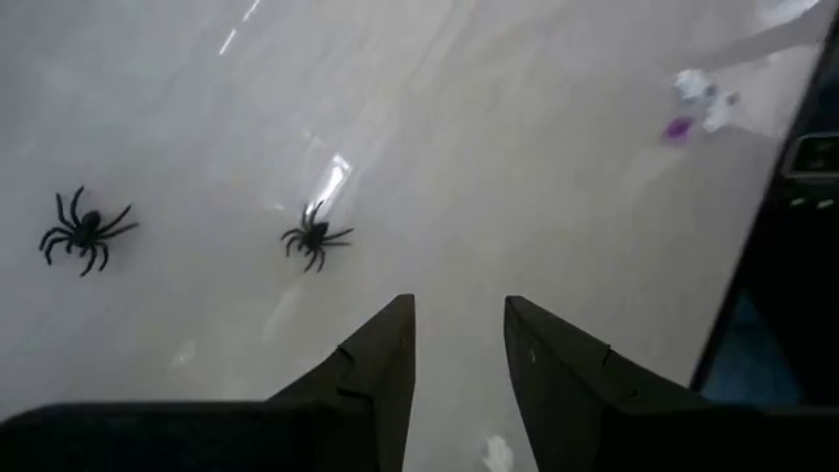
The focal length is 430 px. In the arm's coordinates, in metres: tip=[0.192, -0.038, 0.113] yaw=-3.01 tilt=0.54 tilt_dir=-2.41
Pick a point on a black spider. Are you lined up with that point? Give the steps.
Black spider: at (83, 234)
Where the gripper would land: (340, 266)
Offset right in the image ≈ -0.105 m
Offset up in the image ≈ 0.019 m
Image right, in the arm's axes = (cos(yaw), sin(yaw)) = (cos(-3.01), sin(-3.01)) = (-0.991, -0.131)
Image up, in the arm's axes = (-sin(yaw), cos(yaw)) = (0.131, -0.991)
Move = offset right * image right + offset up * image up = -0.105 * (-0.991, -0.131) + 0.019 * (0.131, -0.991) = (0.107, -0.005) m
New position = tip + move = (0.192, -0.038) + (0.107, -0.005) = (0.299, -0.043) m
Distance to move = sqrt(0.107^2 + (-0.005)^2) = 0.107 m
Lined up (within 0.02 m)? 0.107 >= 0.02, so no
